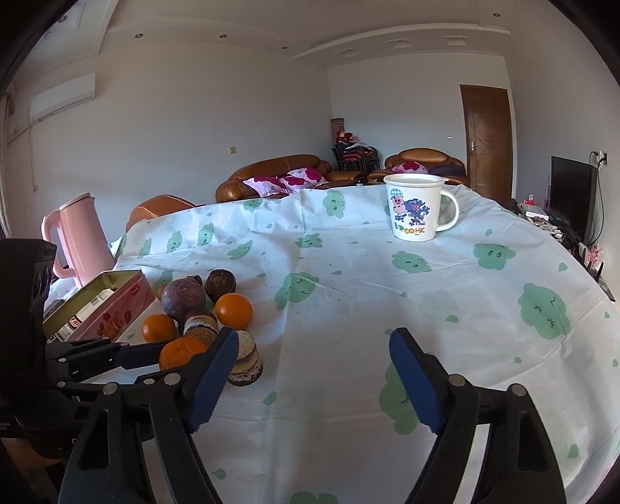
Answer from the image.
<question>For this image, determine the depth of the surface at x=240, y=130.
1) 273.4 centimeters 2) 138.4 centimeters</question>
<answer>1</answer>
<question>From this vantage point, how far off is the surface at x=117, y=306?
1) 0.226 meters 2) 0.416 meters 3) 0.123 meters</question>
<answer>1</answer>
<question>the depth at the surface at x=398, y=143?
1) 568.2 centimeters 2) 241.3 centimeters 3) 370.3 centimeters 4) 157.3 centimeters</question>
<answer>3</answer>
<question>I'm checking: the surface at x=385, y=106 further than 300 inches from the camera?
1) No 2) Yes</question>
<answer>1</answer>
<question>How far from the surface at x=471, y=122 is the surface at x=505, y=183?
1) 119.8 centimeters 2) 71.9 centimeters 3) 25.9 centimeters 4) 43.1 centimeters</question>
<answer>1</answer>
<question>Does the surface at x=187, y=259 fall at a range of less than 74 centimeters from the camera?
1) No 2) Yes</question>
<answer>2</answer>
